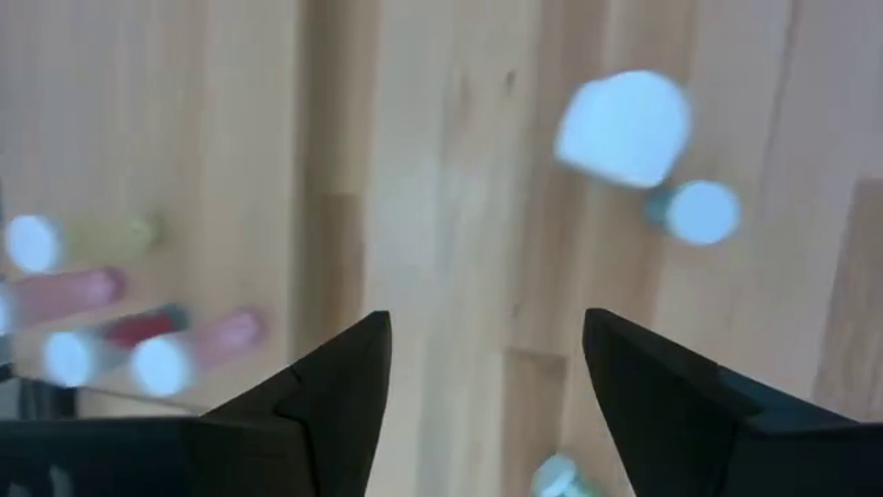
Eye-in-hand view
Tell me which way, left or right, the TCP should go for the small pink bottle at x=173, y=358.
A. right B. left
B.

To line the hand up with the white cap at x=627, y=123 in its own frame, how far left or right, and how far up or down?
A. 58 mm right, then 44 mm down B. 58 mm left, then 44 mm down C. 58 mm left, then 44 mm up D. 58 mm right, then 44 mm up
D.

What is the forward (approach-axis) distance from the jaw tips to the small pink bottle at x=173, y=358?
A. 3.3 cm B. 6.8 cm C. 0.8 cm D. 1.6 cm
B.

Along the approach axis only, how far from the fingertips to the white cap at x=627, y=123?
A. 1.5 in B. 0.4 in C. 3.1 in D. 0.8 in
C.

